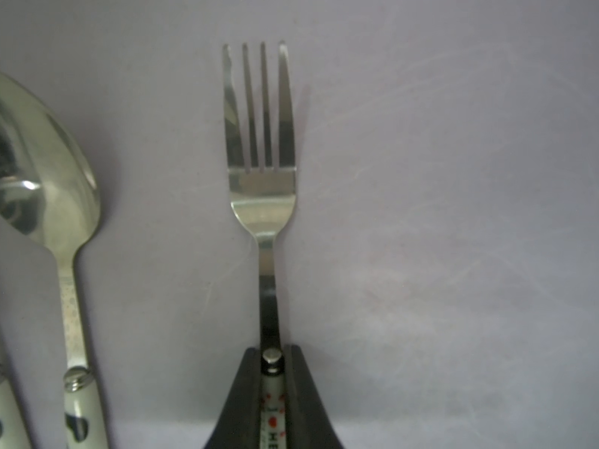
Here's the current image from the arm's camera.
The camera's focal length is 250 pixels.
From where the picture was taken, pixel x=179, y=185 is about 3.3 inches away.
In camera coordinates, pixel x=191, y=425 has a depth of 3.9 inches.
The distance between the camera and pixel x=519, y=97 comes out to 3.5 inches.
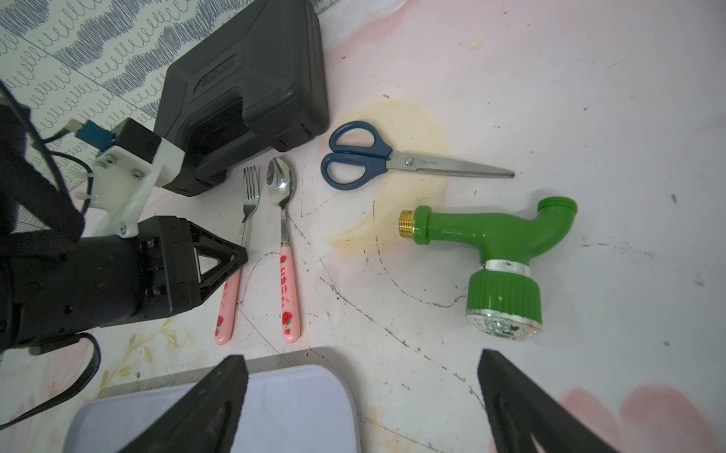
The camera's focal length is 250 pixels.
From where the picture was taken, pixel x=285, y=279 is about 9.2 inches away.
In camera coordinates, pixel x=591, y=119 has a depth of 7.0 inches.
The distance between the camera and pixel x=69, y=310 comes out to 6.2 inches.
